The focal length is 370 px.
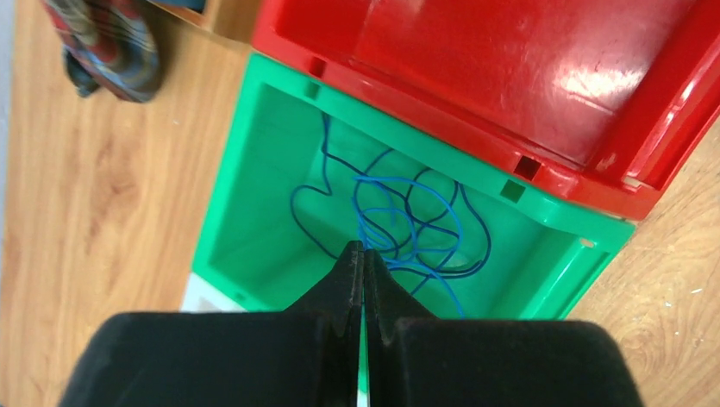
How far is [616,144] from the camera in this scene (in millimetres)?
162

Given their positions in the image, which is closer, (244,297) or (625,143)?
(625,143)

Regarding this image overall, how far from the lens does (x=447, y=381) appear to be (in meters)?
0.031

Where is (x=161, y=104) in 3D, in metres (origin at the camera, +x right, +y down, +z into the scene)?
(-0.155, -0.077, 0.292)

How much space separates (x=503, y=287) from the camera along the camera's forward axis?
21.3 centimetres

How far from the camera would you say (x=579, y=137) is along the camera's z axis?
0.185 metres

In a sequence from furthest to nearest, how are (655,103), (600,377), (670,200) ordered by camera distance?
(670,200), (655,103), (600,377)

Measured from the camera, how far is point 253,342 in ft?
0.108

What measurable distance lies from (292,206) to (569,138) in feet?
0.547

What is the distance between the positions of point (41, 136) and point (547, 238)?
0.443m

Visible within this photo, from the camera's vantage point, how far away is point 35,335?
1.452 ft

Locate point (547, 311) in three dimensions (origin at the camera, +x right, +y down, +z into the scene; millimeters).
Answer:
(88, 51, 171)

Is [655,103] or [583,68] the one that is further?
[583,68]

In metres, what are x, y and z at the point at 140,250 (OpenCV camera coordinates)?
(-0.200, 0.043, 0.339)

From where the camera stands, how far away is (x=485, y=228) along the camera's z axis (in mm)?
210

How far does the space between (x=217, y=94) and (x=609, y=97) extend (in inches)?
9.58

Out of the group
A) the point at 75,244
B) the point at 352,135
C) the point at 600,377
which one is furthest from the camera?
the point at 75,244

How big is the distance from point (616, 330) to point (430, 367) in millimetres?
222

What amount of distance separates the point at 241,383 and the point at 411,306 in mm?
60

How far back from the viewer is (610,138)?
173 mm

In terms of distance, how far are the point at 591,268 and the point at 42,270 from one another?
1.686 feet

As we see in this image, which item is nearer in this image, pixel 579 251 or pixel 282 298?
pixel 579 251

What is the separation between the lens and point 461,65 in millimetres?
200
